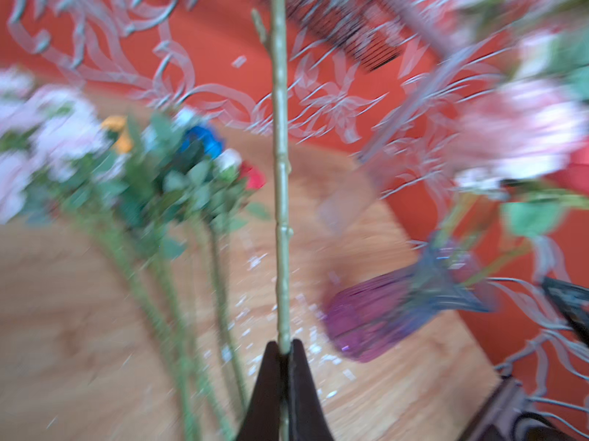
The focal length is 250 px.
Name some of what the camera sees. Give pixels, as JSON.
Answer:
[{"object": "single stem", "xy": [282, 192]}]

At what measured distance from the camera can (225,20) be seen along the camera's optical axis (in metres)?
0.465

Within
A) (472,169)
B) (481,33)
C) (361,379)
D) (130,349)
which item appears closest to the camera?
(472,169)

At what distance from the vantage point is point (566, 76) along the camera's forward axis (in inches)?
7.80

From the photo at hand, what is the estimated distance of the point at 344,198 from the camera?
553 mm

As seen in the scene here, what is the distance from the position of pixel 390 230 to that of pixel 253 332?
1.728ft

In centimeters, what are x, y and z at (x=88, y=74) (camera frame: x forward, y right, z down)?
(44.0, -39.2, -26.0)

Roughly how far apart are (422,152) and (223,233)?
2.322ft

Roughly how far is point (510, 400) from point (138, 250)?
80.5 centimetres

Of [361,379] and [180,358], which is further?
[361,379]

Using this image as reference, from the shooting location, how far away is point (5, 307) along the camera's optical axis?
23.1 centimetres

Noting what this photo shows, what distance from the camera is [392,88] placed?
77.3 centimetres

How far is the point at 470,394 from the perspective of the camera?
0.524m

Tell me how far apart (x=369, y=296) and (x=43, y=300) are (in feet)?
1.276

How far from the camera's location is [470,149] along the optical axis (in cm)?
21.0

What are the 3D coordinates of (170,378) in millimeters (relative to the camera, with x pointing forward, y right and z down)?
(273, -138, 164)

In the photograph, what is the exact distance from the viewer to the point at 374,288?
1.199 ft

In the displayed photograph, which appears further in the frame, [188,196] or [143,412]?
[188,196]
